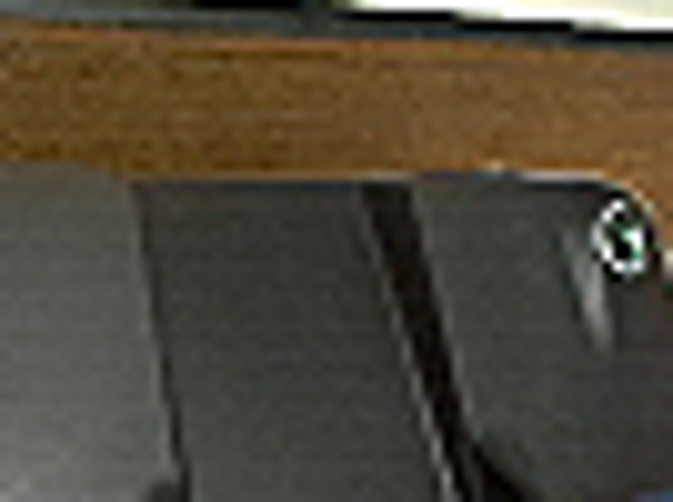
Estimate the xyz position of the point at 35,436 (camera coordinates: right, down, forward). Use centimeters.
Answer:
(-15.1, 9.3, 44.7)

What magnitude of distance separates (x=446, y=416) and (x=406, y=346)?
2.19 inches

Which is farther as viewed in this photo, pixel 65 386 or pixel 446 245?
pixel 446 245

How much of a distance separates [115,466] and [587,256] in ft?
1.245

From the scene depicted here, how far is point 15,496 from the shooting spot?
1.423ft

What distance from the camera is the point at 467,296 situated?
0.603 meters

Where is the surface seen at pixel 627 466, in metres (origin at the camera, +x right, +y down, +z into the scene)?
(0.200, 0.149, 0.624)

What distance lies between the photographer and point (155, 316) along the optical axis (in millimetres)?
535

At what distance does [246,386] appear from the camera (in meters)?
0.542

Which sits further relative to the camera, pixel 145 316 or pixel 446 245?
pixel 446 245

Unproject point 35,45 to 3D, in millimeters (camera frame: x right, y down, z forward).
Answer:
(-223, -152, 679)

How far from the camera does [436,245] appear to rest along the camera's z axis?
0.608 metres

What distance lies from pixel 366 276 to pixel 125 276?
0.186 meters

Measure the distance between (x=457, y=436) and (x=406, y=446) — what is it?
0.032 m

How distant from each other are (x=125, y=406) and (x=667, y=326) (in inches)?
16.62

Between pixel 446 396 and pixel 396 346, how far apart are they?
51 mm

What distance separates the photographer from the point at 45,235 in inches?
19.15

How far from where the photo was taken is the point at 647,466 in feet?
2.084

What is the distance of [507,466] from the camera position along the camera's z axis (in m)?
0.569

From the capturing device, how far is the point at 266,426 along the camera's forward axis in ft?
1.761
